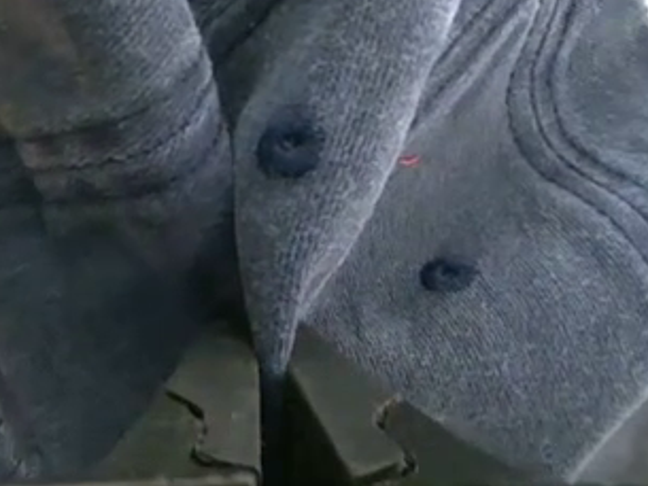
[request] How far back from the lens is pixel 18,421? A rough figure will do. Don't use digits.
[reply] one hundred millimetres
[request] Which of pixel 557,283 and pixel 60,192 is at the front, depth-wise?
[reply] pixel 60,192
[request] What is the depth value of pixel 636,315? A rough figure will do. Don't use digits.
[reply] one hundred twenty-four millimetres
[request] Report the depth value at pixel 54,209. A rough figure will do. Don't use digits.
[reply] ninety-six millimetres
